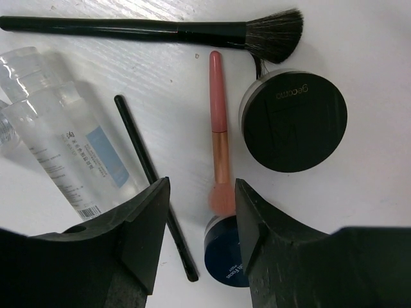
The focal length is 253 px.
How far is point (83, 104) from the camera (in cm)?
15.3
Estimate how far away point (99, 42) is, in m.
0.154
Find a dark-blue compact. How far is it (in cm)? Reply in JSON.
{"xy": [225, 256], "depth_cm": 19.3}
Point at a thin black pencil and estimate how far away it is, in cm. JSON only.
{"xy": [151, 173], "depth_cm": 18.7}
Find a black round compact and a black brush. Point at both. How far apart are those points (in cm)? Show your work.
Black round compact: at (294, 121), depth ≈ 15.0 cm
Black brush: at (147, 27), depth ≈ 14.8 cm
Difference across the image ≈ 10.3 cm
Depth difference = 15.0 - 14.8 = 0.2 cm
Distance = √(difference across the image² + depth difference²) = √(10.3² + 0.2²) = 10.3 cm
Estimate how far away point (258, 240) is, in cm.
7.6
